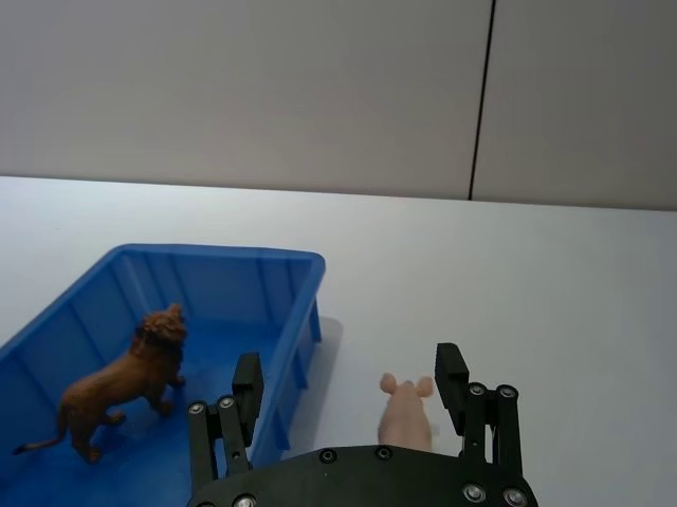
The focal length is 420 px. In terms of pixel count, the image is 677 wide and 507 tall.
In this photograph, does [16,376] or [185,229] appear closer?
[16,376]

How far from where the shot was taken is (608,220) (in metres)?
0.456

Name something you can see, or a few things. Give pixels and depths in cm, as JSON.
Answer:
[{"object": "pink doll", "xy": [407, 417], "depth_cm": 22.0}, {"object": "box", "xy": [212, 255], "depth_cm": 32.0}]

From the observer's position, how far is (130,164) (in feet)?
2.019

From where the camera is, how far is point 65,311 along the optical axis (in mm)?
282

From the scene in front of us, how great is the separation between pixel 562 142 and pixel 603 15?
12.3cm

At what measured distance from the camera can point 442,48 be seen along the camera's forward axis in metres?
0.437

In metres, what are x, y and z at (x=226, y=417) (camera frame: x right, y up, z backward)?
(-0.038, -0.057, -0.144)

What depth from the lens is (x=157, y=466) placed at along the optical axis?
254 millimetres

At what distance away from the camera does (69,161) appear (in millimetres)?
637

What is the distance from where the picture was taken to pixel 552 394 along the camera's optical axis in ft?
0.935

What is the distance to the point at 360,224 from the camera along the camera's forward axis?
482mm

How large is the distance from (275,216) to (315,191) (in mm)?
85

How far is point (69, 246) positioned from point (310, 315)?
0.339 metres

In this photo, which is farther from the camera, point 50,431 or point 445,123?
point 445,123

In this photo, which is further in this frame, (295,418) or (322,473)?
(295,418)

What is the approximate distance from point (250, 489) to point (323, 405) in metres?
0.191

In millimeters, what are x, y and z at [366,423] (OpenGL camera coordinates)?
(19, -112, -276)
